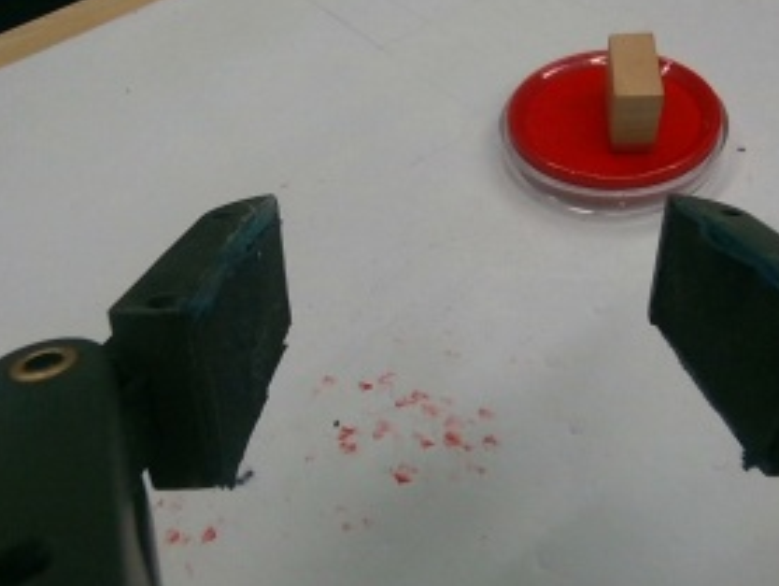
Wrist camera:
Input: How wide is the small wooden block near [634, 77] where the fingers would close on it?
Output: 1.6 cm
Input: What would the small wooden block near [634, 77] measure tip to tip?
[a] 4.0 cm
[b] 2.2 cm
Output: [a]
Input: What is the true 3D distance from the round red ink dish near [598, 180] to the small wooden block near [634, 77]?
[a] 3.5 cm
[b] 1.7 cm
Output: [a]
